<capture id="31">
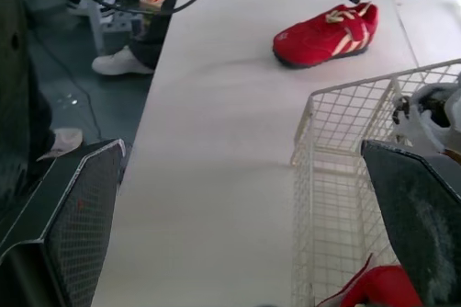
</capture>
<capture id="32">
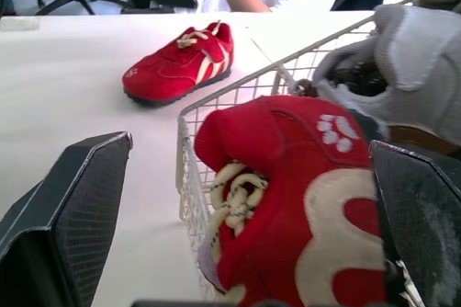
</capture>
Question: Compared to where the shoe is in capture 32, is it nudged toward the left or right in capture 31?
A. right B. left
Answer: A

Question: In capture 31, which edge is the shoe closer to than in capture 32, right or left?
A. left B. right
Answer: B

